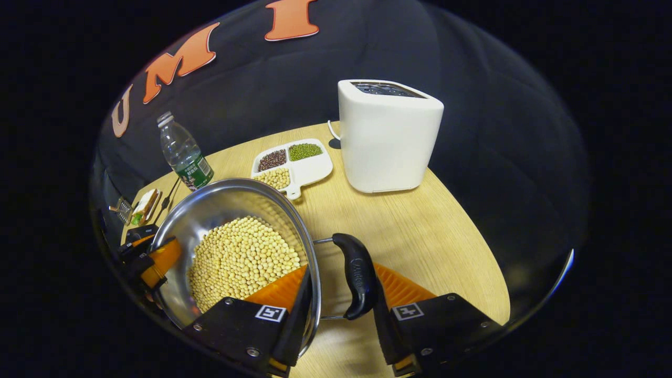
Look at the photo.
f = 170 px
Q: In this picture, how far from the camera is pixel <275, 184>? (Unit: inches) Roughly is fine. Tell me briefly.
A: The camera is separated from pixel <275, 184> by 10 in.
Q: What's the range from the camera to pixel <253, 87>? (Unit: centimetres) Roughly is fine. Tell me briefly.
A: Looking through the camera, pixel <253, 87> is about 37 cm away.
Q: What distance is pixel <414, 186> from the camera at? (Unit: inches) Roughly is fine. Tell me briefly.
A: The camera is separated from pixel <414, 186> by 9 in.
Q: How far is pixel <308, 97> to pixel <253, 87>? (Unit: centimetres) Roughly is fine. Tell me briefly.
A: As the crow flies, pixel <308, 97> to pixel <253, 87> is 19 cm.
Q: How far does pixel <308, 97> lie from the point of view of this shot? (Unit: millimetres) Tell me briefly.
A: Seen from the camera, pixel <308, 97> lies at a depth of 441 mm.
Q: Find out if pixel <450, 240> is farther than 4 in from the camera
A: Yep.
